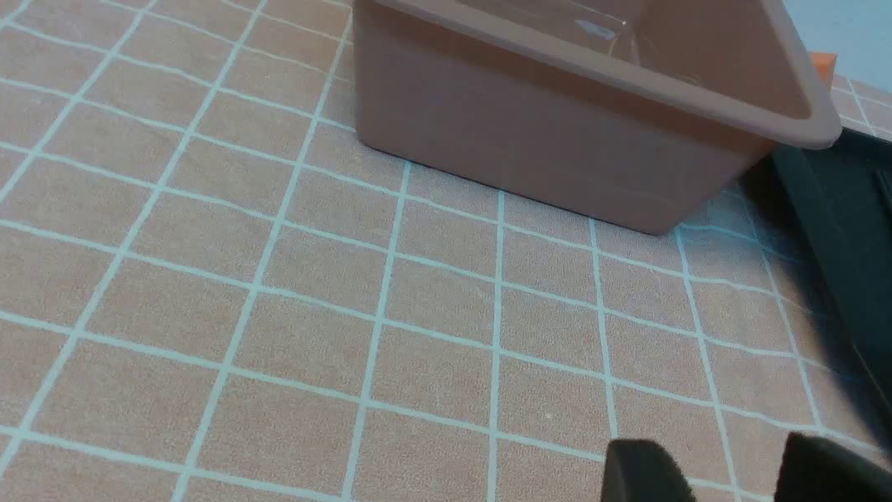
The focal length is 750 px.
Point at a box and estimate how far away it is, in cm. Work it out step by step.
Position in the image: (562, 142)
Opposite edges: (357, 117), (838, 117)
Span in the image = 838 - 357 = 481 px
True span ≈ 20.7 cm
Distance from the camera = focal length · true span / span in the image = 750 · 20.7 / 481 = 32.3 cm
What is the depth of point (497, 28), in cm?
28.1
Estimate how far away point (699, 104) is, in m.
0.289
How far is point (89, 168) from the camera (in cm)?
29.5
